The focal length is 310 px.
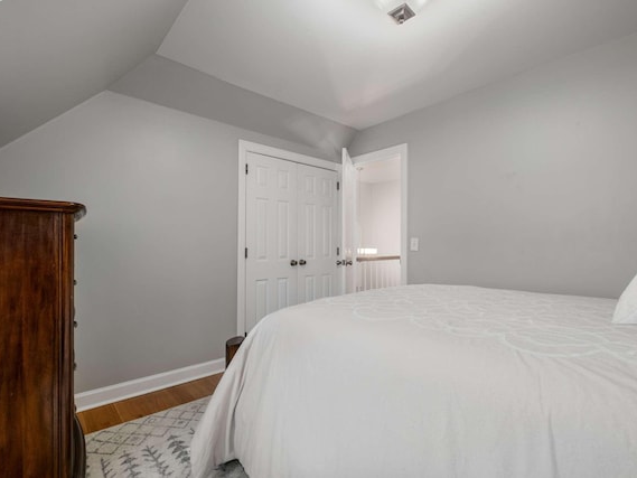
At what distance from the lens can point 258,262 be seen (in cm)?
300

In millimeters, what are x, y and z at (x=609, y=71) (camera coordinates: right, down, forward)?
(1949, -1123, 1949)

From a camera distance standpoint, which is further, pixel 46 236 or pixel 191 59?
pixel 191 59

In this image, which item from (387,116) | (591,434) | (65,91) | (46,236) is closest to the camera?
(591,434)

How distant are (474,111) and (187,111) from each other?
243 cm

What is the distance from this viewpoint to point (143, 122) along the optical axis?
2.38 m

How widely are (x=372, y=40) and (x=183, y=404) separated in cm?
276

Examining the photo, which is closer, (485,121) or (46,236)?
(46,236)

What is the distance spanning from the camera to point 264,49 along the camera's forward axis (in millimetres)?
2119

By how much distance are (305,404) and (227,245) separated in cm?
201

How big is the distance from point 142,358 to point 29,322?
1.42 m

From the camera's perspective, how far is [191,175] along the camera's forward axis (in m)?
2.61

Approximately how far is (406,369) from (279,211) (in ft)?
8.18

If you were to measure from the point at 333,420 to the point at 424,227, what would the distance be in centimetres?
232

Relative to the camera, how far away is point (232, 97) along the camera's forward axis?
2.65 m

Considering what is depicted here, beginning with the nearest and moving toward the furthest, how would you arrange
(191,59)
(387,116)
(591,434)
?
1. (591,434)
2. (191,59)
3. (387,116)

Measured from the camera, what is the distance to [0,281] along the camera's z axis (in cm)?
110

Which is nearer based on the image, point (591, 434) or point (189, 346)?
point (591, 434)

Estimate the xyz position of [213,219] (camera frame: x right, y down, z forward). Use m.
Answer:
(-0.91, -0.17, 2.73)

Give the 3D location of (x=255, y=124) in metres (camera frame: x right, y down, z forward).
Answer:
(-0.58, -1.08, 2.92)

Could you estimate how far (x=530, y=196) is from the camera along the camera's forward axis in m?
2.27

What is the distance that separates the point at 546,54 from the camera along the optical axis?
2.10m

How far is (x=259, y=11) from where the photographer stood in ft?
5.79
